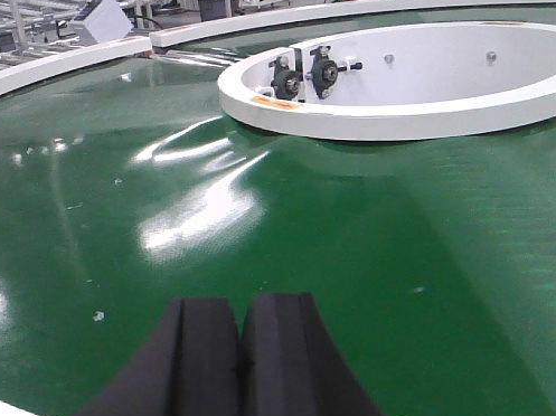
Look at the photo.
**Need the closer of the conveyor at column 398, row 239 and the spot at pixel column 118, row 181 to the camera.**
I'd say the conveyor at column 398, row 239.

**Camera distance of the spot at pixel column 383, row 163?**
That's 60.1 centimeters.

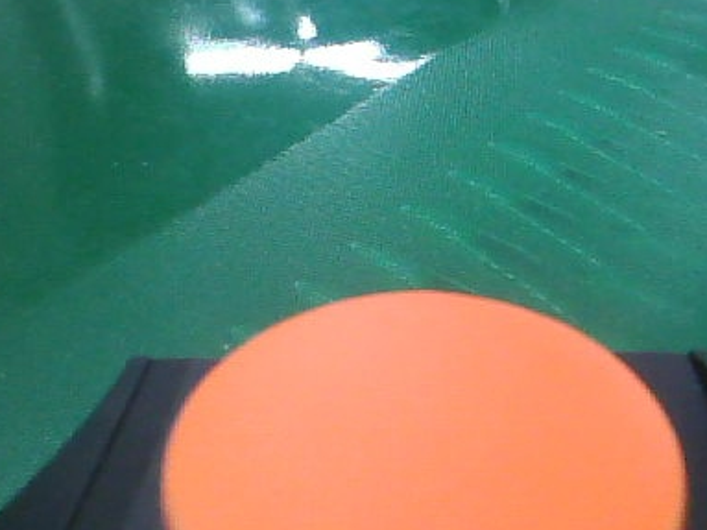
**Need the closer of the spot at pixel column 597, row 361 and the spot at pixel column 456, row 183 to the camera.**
I'd say the spot at pixel column 597, row 361.

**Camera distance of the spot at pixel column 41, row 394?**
That's 22.0 centimeters.

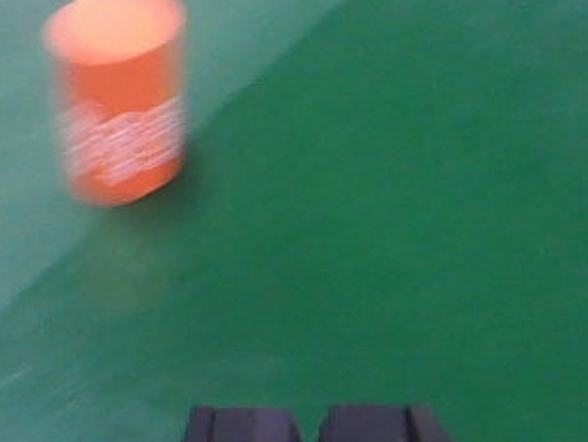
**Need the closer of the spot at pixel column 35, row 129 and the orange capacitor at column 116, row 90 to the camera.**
I'd say the orange capacitor at column 116, row 90.

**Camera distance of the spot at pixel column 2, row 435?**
That's 32.6 centimeters.

